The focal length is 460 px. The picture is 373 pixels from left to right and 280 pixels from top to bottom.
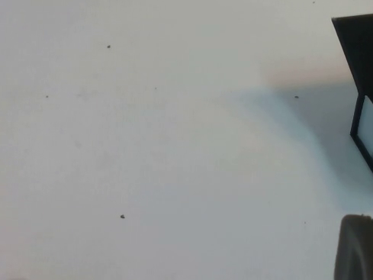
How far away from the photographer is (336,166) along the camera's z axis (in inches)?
13.45

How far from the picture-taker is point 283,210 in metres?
0.32

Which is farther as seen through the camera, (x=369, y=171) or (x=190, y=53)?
(x=190, y=53)

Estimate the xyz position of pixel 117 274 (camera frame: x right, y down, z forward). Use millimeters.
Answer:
(-44, 86, 294)

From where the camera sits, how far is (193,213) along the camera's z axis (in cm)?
32.4

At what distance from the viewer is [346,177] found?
0.33 metres

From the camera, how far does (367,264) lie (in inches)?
3.35

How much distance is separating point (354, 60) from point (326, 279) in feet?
0.50

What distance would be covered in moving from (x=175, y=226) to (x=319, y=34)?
27.6cm

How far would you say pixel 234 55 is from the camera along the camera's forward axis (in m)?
0.47

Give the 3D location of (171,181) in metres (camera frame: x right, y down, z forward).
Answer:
(-0.012, 0.032, 0.349)

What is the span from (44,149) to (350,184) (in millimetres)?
247

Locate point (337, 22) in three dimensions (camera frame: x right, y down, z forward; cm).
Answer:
(11.4, -8.8, 34.8)

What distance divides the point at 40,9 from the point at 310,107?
1.235 ft

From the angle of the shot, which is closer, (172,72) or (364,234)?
(364,234)

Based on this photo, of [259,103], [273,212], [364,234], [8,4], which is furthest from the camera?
[8,4]

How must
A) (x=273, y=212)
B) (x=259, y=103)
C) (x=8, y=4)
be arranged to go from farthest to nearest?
(x=8, y=4) → (x=259, y=103) → (x=273, y=212)

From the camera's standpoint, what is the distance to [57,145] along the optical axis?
0.40 metres

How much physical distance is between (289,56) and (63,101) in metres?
0.22

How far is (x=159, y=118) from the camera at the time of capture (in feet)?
1.34

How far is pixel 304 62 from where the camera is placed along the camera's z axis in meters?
0.45

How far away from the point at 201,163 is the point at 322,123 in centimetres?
10.6
